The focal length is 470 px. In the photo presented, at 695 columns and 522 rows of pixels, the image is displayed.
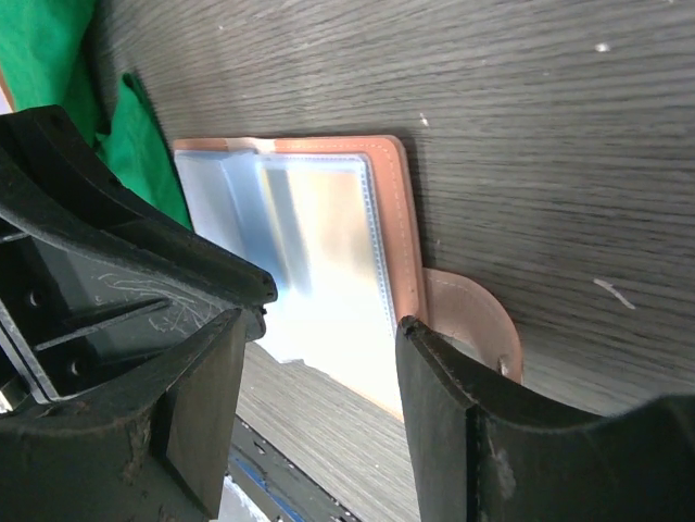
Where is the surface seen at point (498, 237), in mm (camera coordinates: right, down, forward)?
(38, -6, 121)

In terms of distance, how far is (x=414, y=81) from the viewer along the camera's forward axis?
12.2 centimetres

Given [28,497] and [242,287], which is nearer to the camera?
[28,497]

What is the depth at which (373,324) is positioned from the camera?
0.535 ft

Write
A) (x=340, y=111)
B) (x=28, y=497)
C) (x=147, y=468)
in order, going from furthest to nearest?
(x=340, y=111) → (x=147, y=468) → (x=28, y=497)

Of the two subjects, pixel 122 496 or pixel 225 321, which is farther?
pixel 225 321

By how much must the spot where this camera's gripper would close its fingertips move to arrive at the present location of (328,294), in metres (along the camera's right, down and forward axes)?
(0.002, -0.008, 0.027)

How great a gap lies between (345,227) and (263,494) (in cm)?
30.0

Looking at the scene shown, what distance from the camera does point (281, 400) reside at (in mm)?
276

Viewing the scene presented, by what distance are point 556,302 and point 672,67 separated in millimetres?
55

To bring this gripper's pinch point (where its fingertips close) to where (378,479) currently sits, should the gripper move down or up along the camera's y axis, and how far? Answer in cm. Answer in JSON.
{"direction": "down", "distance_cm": 8.4}

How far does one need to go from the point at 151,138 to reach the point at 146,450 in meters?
0.223

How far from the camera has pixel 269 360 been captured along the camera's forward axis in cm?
26.6

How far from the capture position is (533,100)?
102 mm

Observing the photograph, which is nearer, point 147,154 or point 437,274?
point 437,274

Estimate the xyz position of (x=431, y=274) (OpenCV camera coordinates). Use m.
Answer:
(0.025, 0.004, 0.142)

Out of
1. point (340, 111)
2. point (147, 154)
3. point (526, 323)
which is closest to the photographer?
point (526, 323)

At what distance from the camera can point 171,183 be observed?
0.852 ft

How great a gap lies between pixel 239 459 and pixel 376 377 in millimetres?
266

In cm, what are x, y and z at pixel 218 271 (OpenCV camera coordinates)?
(-5.0, 0.4, 18.0)

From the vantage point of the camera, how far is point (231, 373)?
0.417 ft

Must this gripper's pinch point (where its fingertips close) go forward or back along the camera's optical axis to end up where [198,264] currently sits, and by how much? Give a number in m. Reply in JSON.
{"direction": "forward", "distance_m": 0.029}

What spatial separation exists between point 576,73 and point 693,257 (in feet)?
0.137

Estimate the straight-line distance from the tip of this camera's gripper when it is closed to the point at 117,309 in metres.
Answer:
0.075

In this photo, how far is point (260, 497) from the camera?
38.1 centimetres

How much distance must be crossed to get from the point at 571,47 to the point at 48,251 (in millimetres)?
164

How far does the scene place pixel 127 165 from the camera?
283 mm
